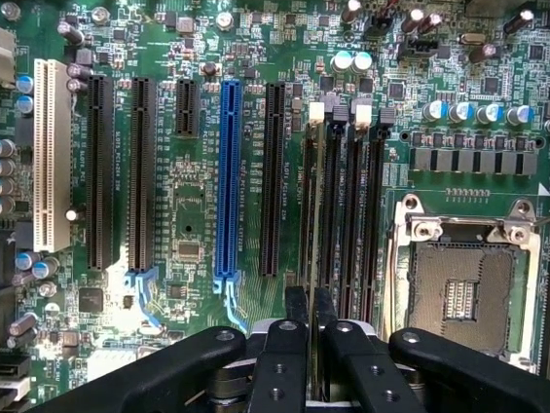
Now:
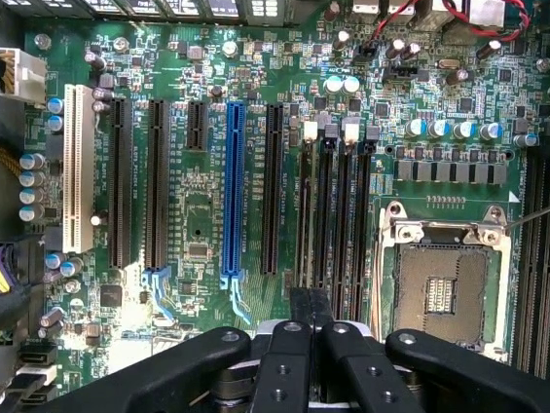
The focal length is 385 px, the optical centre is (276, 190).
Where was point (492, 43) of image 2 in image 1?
[523, 13]
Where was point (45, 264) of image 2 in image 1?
[15, 264]
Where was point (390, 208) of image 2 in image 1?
[406, 202]
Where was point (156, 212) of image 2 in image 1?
[140, 206]
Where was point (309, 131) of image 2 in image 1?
[314, 113]
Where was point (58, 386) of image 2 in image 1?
[32, 400]
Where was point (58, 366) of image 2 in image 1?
[32, 379]
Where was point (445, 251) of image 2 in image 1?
[466, 251]
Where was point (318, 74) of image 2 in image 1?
[325, 50]
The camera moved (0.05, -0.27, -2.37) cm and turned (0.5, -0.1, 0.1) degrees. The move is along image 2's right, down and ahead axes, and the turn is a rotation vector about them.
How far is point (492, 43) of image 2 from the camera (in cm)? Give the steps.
In image 1: (523, 13)
Lens distortion: small
With the camera's turn undone = (523, 13) rotated by (-0.5, 0.1, -0.1) degrees = (523, 16)
Shift in x = 523 - 492 = 31 px
Pixels from centre = 523 - 276 = 247 px
Depth = (focal length * move right - pixels from centre * move ahead) / shift = (385 * 0.05 - 247 * (-2.37)) / 31 = (19.25 - (-585.39)) / 31 = 604.64 / 31 = 19.5 cm
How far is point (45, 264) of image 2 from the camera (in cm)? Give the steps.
In image 1: (15, 264)
Lens distortion: small
With the camera's turn undone = (15, 264) rotated by (-0.5, 0.1, -0.1) degrees = (16, 268)
Shift in x = 16 - 45 = -29 px
Pixels from centre = 16 - 276 = -260 px
Depth = (focal length * move right - pixels from centre * move ahead) / shift = (385 * 0.05 - (-260) * (-2.37)) / (-29) = (19.25 - 616.2) / (-29) = -596.95 / (-29) = 20.6 cm
